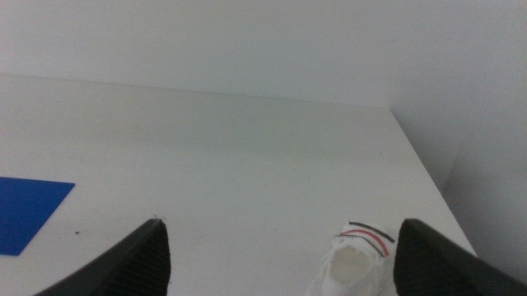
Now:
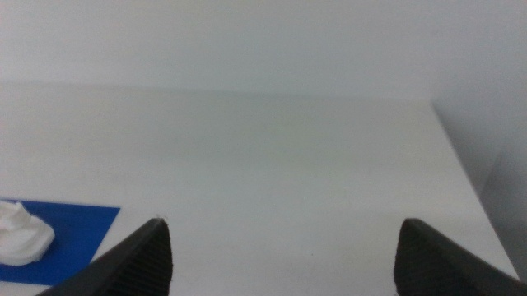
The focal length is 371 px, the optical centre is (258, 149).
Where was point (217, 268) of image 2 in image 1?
[176, 237]
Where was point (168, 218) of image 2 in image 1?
[126, 192]
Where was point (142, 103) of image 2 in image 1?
[105, 92]
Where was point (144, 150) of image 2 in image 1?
[105, 132]
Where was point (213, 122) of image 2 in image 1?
[179, 111]
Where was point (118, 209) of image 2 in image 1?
[73, 184]
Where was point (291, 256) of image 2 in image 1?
[253, 226]
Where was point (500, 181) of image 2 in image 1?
[458, 180]
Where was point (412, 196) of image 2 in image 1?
[374, 177]
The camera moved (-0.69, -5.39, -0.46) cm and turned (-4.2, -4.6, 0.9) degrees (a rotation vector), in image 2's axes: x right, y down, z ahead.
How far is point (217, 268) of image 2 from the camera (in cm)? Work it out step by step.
In image 1: (176, 237)
Lens distortion: small
With the camera's turn undone = (176, 237) rotated by (4.2, 4.6, -0.9) degrees = (209, 209)
Parallax in y = 209 - 268 = -59 px
Pixels from centre = 209 - 149 = 60 px
Depth = (focal length · move down - pixels from centre · move ahead) / parallax = (371 · (-5.39) - 60 · (-0.46)) / (-59) = (-1999.69 - (-27.6)) / (-59) = -1972.09 / (-59) = 33.4 cm
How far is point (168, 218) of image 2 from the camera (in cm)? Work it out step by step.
In image 1: (126, 192)
Lens distortion: small
With the camera's turn undone = (126, 192) rotated by (4.2, 4.6, -0.9) degrees = (160, 166)
Parallax in y = 166 - 218 = -52 px
Pixels from centre = 166 - 149 = 17 px
Depth = (focal length · move down - pixels from centre · move ahead) / parallax = (371 · (-5.39) - 17 · (-0.46)) / (-52) = (-1999.69 - (-7.82)) / (-52) = -1991.87 / (-52) = 38.3 cm
